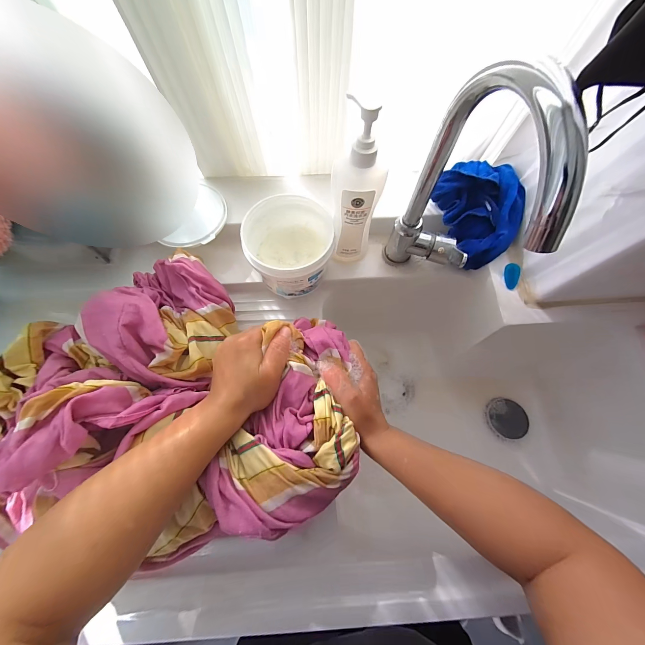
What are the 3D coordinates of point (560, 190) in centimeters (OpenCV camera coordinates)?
(15.2, -8.4, 18.2)

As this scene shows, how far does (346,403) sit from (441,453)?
10.8 cm

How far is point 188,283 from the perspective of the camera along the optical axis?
1.266 ft

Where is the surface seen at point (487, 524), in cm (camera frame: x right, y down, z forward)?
(14.5, 17.7, 25.1)

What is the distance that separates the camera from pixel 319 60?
1.065 feet

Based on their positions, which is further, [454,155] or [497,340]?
[497,340]

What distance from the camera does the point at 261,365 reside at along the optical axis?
286 mm

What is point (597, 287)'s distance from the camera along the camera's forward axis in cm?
48.6

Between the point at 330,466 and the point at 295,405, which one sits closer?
the point at 330,466

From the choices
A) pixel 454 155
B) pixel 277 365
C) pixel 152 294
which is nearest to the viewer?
pixel 277 365

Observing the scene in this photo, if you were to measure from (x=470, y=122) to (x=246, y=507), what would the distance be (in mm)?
604

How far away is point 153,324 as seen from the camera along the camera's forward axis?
32.2 cm

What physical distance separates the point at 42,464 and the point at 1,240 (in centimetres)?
22.5

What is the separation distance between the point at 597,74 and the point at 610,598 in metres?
0.40

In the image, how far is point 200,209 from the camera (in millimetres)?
452

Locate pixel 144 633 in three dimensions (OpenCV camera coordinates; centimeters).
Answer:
(-19.5, 34.0, 31.1)

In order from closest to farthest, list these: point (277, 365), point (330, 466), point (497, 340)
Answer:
point (330, 466), point (277, 365), point (497, 340)

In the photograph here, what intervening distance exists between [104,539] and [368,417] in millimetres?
234

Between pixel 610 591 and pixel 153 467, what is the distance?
369 mm

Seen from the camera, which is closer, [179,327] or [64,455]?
[64,455]

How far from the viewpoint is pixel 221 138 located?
1.381 ft

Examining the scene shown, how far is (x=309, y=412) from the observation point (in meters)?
0.30

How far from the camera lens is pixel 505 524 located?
0.25m
